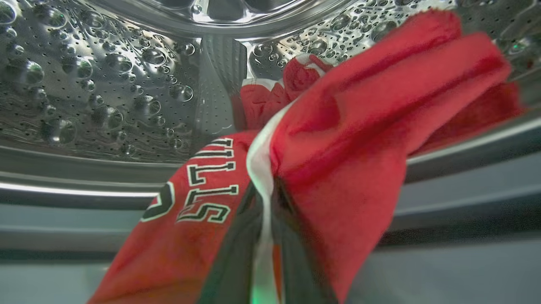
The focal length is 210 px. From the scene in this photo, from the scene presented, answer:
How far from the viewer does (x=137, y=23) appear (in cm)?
25.2

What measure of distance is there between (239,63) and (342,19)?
145 mm

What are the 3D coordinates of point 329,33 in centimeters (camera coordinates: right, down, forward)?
(7.9, -16.9, 26.7)

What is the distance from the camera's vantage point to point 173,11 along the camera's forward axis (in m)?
0.269

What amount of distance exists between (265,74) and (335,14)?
0.397 feet

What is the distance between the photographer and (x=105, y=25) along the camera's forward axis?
0.232m

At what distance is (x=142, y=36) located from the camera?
25.0 centimetres

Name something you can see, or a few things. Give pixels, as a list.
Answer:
- drum (105, 84)
- red jersey (338, 139)

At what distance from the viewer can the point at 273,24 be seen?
0.937ft

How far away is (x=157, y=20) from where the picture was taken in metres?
0.264

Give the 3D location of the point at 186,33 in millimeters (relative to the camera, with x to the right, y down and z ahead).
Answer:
(-114, -176, 277)

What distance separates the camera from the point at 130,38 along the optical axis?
24.3 cm

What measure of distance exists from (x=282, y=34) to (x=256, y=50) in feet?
0.137

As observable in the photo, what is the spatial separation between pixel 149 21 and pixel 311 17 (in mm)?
211

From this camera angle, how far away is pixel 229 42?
0.272 metres
